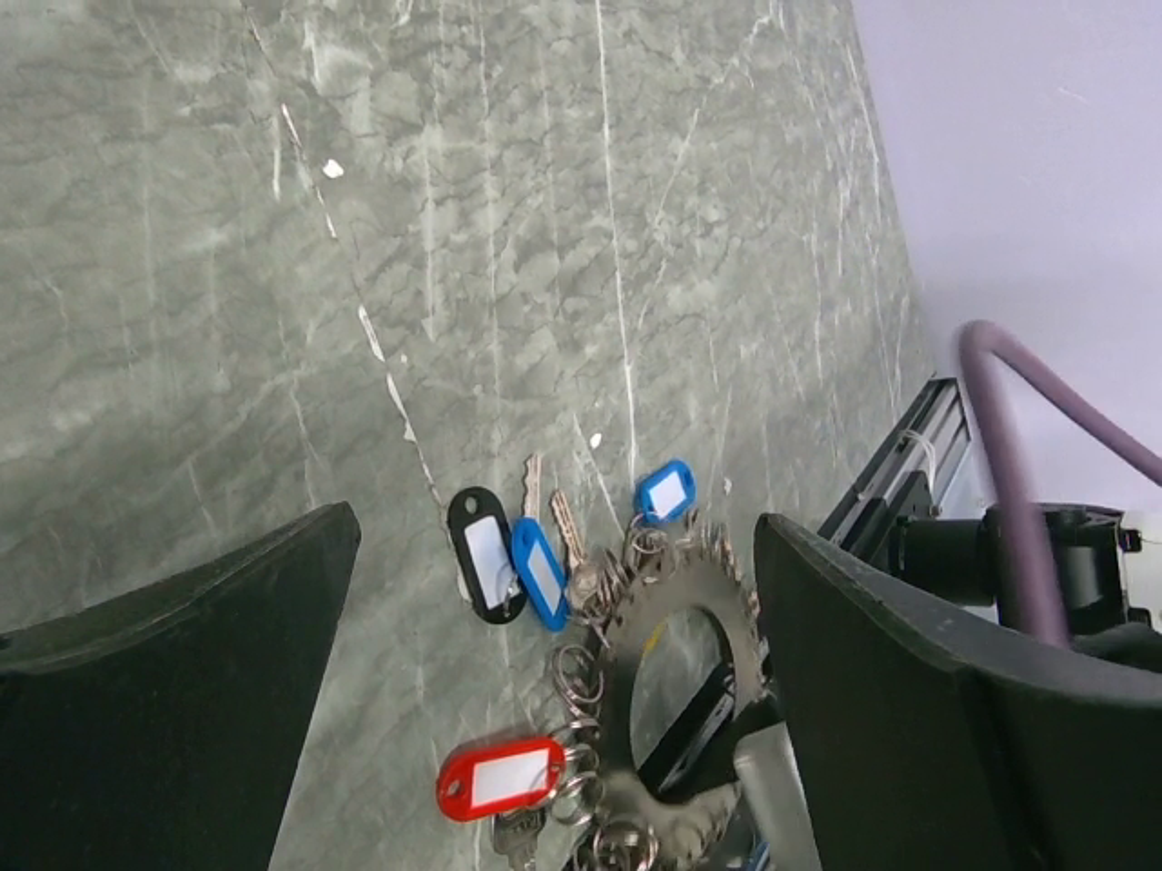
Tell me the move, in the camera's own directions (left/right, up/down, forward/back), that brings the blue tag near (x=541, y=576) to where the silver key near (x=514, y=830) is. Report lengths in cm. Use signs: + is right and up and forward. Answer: (-0.9, -8.6, -1.2)
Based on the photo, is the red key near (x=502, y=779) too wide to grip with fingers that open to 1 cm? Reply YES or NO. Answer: YES
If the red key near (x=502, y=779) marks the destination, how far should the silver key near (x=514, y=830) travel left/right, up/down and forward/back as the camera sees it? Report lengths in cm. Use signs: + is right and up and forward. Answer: (-0.3, 2.3, -1.0)
